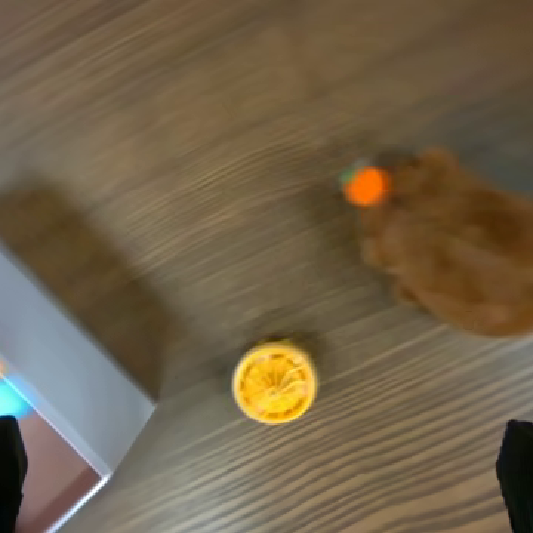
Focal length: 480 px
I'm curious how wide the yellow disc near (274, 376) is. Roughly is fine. The span of the yellow disc near (274, 376) from edge to edge is 5cm.
